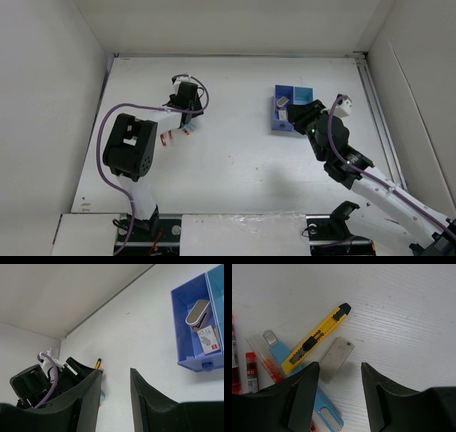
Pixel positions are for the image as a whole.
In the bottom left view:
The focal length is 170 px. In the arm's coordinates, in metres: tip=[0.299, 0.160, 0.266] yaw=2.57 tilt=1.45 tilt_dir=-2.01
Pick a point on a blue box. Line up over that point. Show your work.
Blue box: at (178, 328)
Spot straight below the gripper: (220, 407)
Error right in the image ≈ -0.013 m
Error up in the image ≈ 0.145 m
Image right, in the arm's axes = (cos(yaw), sin(yaw)) = (cos(2.57), sin(2.57)) = (-0.841, 0.541)
Image up, in the arm's axes = (-sin(yaw), cos(yaw)) = (-0.541, -0.841)
Move = error right * image right + error up * image up = -0.013 * (-0.841, 0.541) + 0.145 * (-0.541, -0.841) = (-0.068, -0.129) m
New position = tip + move = (0.299, 0.160) + (-0.068, -0.129) = (0.231, 0.031) m
Length of the move = sqrt((-0.068)^2 + (-0.129)^2) = 0.146 m
Lined up to begin with (within 0.02 m)? 0.146 >= 0.02, so no
